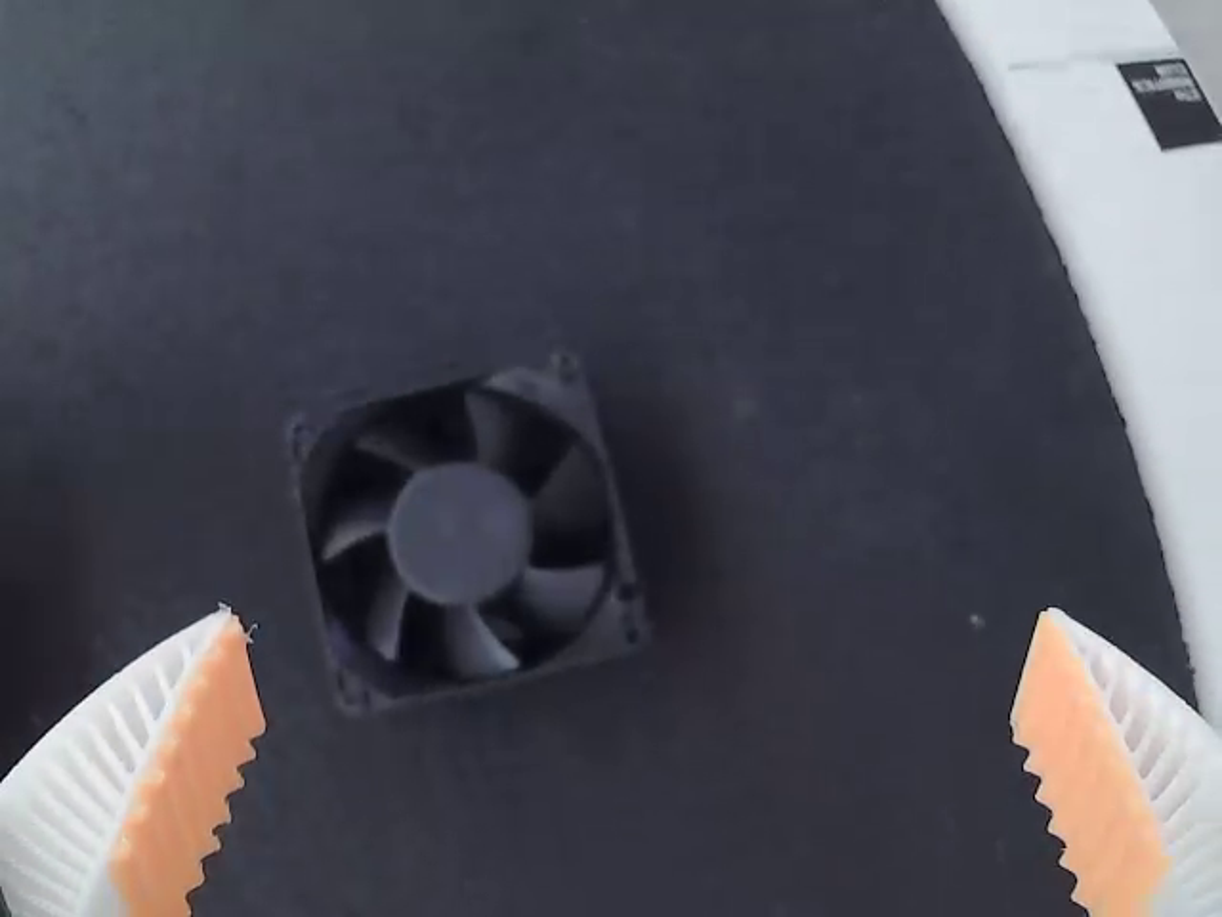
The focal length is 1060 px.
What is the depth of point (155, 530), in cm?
33.8
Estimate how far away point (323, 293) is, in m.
0.357
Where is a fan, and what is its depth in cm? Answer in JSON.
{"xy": [464, 526], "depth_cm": 30.4}
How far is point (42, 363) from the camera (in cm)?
35.2
